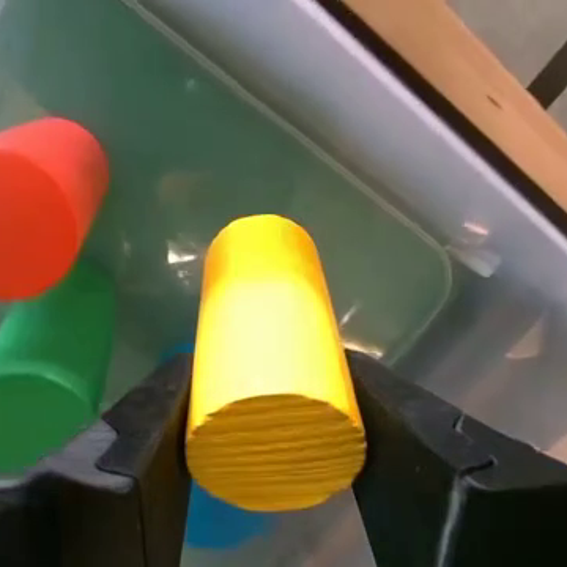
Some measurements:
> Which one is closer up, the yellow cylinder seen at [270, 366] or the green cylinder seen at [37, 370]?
the yellow cylinder
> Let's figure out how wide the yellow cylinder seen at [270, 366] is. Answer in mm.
approximately 27 mm
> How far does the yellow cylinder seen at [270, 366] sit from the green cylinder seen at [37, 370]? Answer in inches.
approximately 2.3 in
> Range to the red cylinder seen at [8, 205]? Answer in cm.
approximately 9.6 cm
